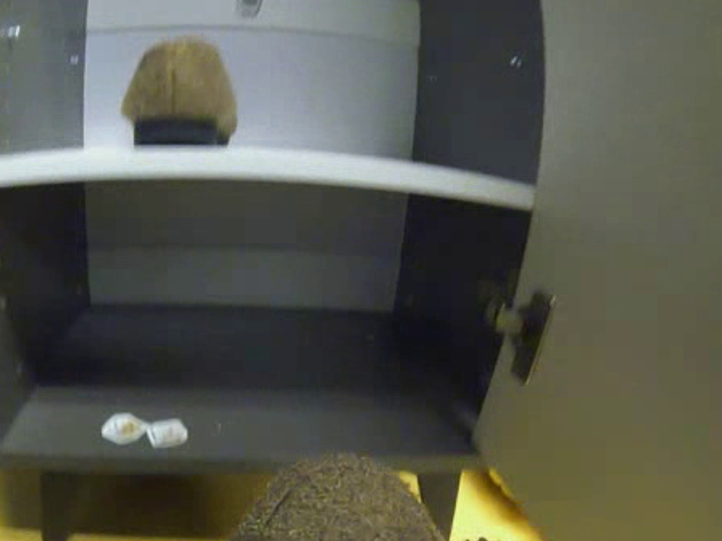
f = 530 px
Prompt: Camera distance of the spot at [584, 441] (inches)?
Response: 9.9 inches

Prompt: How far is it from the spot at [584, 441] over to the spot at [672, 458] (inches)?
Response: 2.5 inches

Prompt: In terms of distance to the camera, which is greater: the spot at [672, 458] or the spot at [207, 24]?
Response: the spot at [207, 24]

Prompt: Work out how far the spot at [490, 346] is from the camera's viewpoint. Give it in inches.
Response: 14.4 inches

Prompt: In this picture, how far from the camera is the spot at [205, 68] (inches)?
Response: 11.8 inches

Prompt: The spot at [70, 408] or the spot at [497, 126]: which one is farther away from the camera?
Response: the spot at [497, 126]

